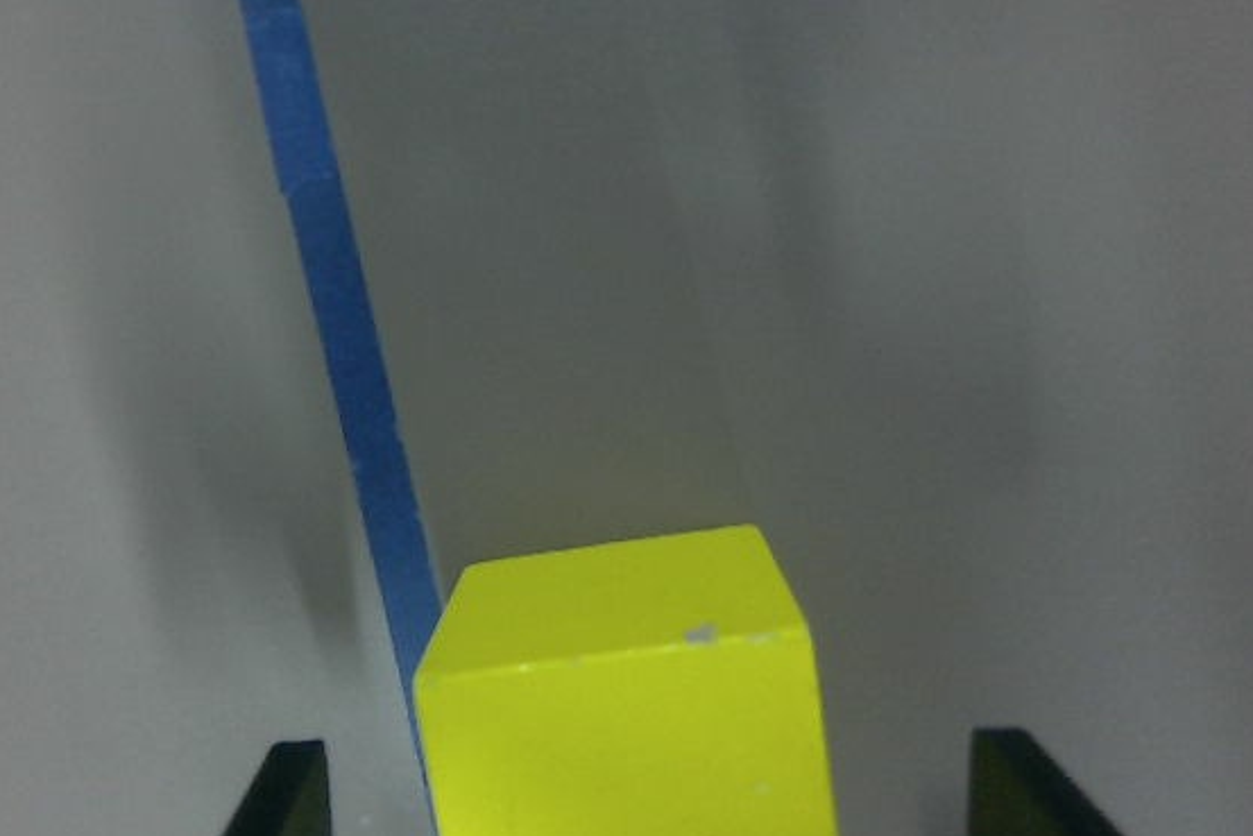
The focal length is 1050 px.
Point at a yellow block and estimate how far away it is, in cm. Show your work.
Location: (621, 744)
Endpoints: (430, 772), (821, 720)
Apparent span = sqrt((821 - 430)**2 + (772 - 720)**2) = 394 px
Actual span ~ 5.0 cm
Distance = focal length * actual span / apparent span = 1050 * 5.0 / 394 = 13.3 cm
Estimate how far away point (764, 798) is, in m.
0.13
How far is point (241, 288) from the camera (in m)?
0.18
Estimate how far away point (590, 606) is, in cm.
15.2
